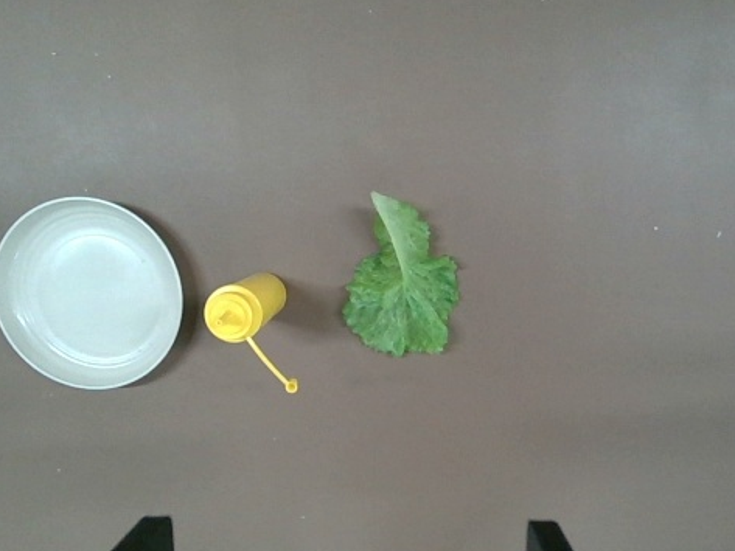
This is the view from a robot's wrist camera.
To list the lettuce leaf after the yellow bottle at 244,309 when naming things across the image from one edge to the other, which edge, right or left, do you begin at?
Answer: left
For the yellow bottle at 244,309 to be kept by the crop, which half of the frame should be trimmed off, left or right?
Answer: right
